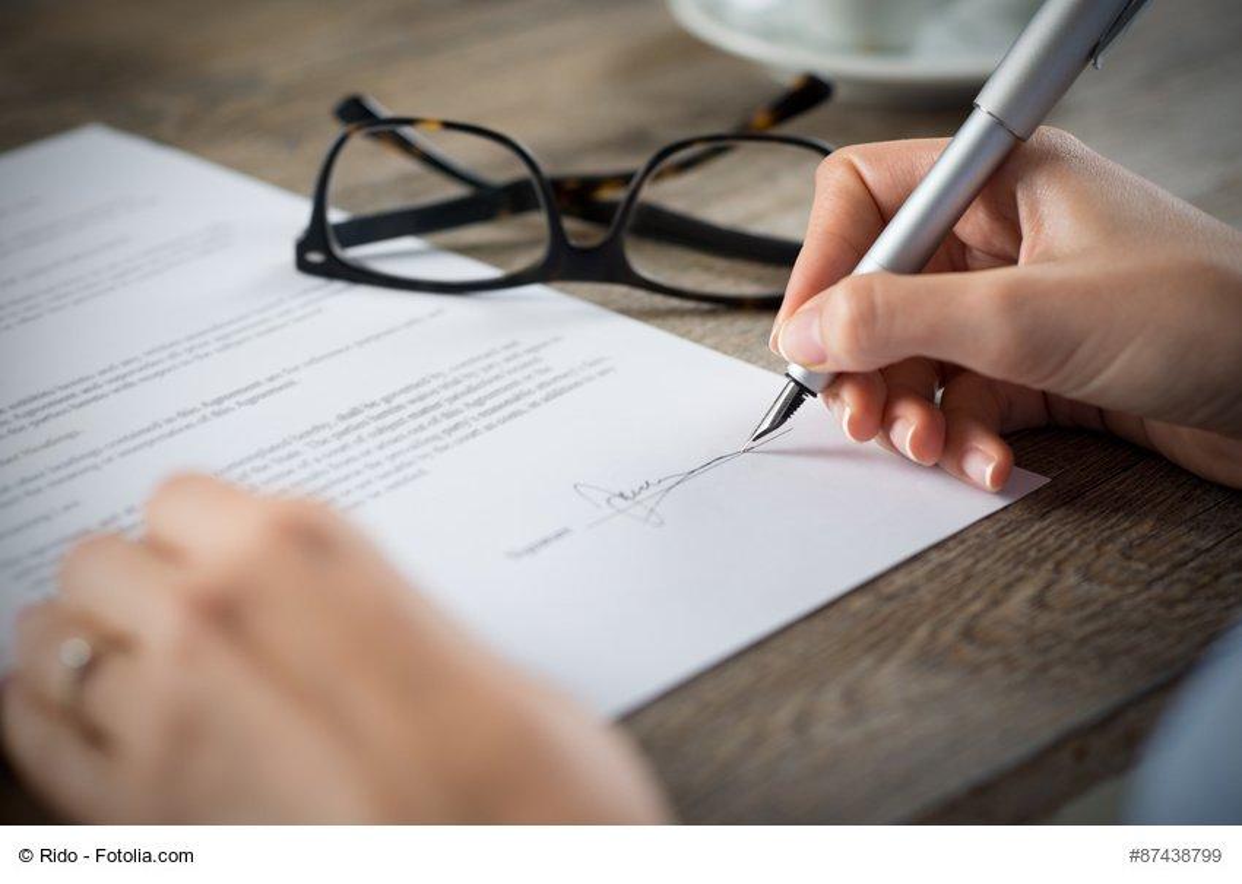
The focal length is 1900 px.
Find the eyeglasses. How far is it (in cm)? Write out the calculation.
Position in the image: (560, 218)
Endpoints: (314, 209), (805, 209)
Apparent size = 805 − 314 = 491 px
True size ≈ 13.2 cm
Depth = focal length × true size ÷ apparent size = 1900 × 13.2 ÷ 491 = 51.1 cm
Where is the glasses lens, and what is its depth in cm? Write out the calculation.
Position in the image: (436, 205)
Endpoints: (330, 184), (547, 225)
Apparent size = √((547 − 330)² + (225 − 184)²) = 221 px
True size ≈ 6.0 cm
Depth = focal length × true size ÷ apparent size = 1900 × 6.0 ÷ 221 = 51.6 cm
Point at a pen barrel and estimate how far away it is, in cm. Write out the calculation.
Position in the image: (940, 196)
Endpoints: (873, 272), (1000, 124)
Apparent size = √((1000 − 873)² + (272 − 124)²) = 195 px
True size ≈ 4.1 cm
Depth = focal length × true size ÷ apparent size = 1900 × 4.1 ÷ 195 = 39.9 cm
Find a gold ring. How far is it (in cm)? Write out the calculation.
Position in the image: (76, 671)
Endpoints: (70, 713), (79, 636)
Apparent size = √((79 − 70)² + (713 − 636)²) = 78 px
True size ≈ 1.4 cm
Depth = focal length × true size ÷ apparent size = 1900 × 1.4 ÷ 78 = 34.1 cm
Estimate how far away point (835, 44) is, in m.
0.572
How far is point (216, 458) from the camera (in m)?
0.402
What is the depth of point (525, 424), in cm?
41.0
